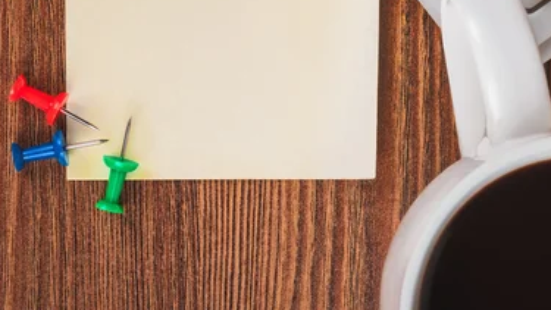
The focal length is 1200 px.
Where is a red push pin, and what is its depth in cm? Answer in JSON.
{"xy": [44, 102], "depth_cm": 30.1}
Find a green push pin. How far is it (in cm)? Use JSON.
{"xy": [116, 178], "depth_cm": 30.1}
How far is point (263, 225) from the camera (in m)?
0.307
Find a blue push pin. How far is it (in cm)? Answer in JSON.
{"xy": [49, 150], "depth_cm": 30.2}
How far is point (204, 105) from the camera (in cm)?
30.7
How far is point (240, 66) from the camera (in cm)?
30.7
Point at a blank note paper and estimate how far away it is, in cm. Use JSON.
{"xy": [219, 25], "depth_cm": 30.6}
